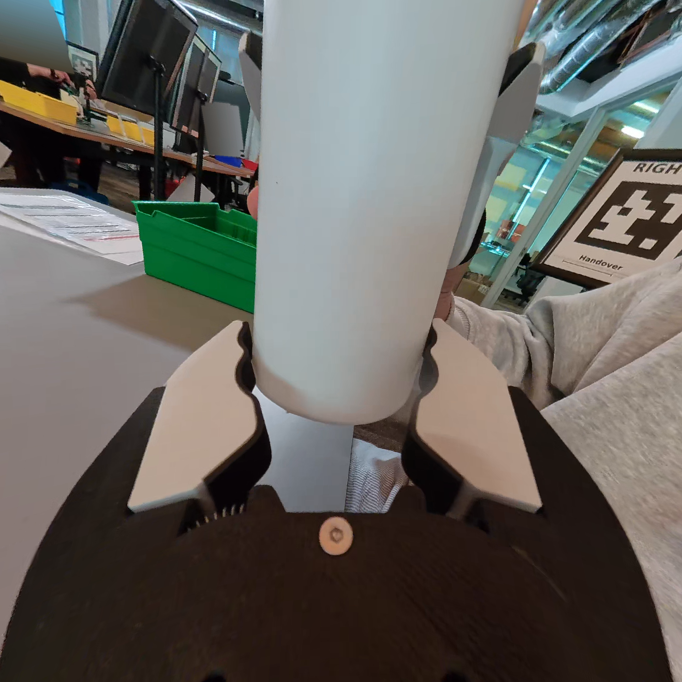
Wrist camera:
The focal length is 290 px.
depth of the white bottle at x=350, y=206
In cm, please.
Estimated at 7.6 centimeters.
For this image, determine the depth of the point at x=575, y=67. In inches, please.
It's 105.4 inches away.
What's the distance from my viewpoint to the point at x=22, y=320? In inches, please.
It's roughly 11.0 inches from the lens.
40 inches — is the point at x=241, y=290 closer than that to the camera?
yes
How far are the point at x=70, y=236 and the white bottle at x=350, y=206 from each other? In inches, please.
Roughly 23.9 inches in a straight line.
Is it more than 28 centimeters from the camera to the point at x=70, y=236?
yes
